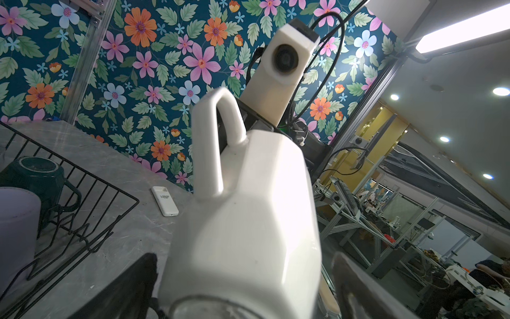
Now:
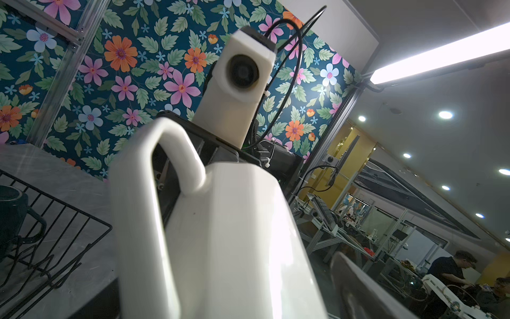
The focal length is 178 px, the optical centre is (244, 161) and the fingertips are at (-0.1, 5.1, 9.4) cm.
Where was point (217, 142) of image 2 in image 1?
[257, 116]
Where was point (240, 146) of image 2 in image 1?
[277, 124]
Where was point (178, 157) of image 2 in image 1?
[228, 118]
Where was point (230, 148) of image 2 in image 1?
[267, 123]
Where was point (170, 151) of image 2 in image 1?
[223, 113]
